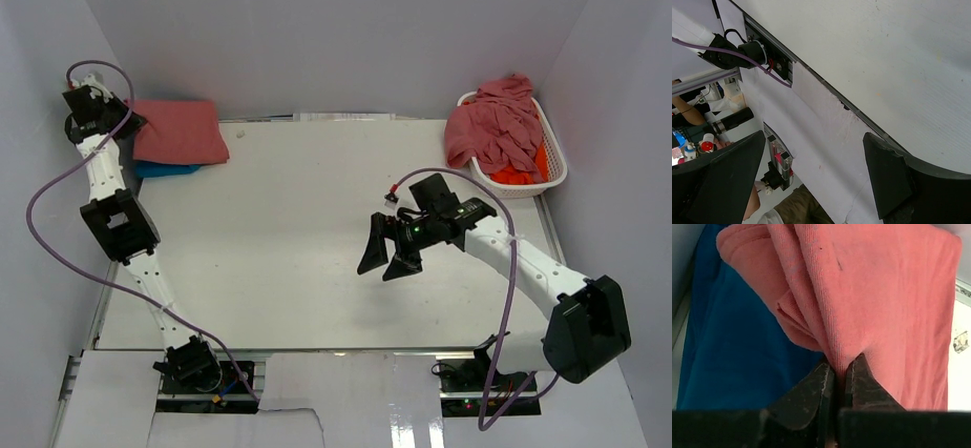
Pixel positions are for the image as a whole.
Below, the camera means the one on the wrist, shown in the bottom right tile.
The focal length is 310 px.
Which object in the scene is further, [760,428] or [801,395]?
[801,395]

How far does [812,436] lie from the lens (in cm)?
6.5

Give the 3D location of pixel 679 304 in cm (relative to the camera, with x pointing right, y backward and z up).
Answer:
(-12.1, -28.2, 2.7)

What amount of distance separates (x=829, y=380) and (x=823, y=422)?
26 mm

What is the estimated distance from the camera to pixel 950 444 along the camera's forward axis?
0.101 feet

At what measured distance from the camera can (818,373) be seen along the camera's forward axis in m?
0.111

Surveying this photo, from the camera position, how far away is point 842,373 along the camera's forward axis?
12.2 centimetres

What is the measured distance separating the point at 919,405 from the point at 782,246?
0.199 m

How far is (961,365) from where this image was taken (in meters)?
0.374

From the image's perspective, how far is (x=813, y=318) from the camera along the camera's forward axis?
0.131m

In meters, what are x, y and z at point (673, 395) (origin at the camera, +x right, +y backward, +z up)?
(-0.123, -0.277, -0.049)

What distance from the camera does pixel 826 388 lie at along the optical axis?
98 mm

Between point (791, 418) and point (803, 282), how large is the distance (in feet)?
0.242

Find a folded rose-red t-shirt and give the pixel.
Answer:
(870, 280)

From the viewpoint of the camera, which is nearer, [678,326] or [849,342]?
[849,342]

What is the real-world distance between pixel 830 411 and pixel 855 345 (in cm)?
4.2

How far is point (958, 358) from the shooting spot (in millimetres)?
373

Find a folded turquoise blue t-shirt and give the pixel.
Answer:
(735, 335)

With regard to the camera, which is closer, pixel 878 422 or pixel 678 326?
pixel 878 422
